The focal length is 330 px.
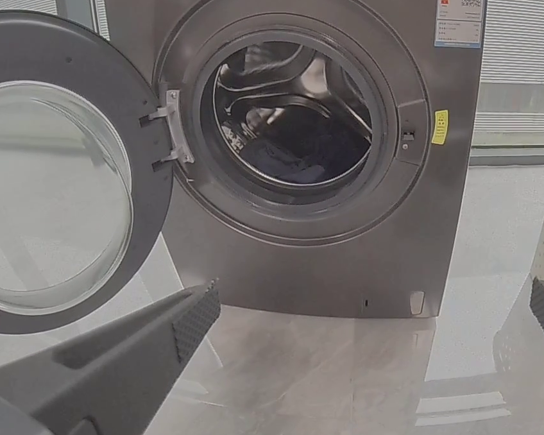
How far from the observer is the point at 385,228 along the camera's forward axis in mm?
564

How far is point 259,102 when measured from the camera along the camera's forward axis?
0.769 meters

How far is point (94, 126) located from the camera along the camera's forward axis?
0.440m

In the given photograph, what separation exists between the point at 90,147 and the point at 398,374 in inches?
26.09

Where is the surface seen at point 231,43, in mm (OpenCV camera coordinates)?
(-68, -241, 440)

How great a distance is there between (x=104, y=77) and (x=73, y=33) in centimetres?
7.4

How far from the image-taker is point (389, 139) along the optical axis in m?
0.464

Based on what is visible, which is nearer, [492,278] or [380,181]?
[380,181]

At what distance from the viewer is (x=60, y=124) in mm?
417

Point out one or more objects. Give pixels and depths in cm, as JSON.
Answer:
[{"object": "washing machine", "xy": [395, 231], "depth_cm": 56.4}]

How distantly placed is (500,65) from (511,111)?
21.1 centimetres

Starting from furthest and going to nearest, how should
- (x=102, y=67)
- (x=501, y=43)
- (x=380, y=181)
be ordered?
1. (x=501, y=43)
2. (x=380, y=181)
3. (x=102, y=67)

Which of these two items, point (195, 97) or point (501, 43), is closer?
point (195, 97)

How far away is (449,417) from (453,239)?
340 mm

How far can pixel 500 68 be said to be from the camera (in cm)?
93.9

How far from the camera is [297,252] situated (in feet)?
2.138

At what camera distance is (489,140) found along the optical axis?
44.62 inches

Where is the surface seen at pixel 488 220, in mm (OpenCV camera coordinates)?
(664, 42, 911)
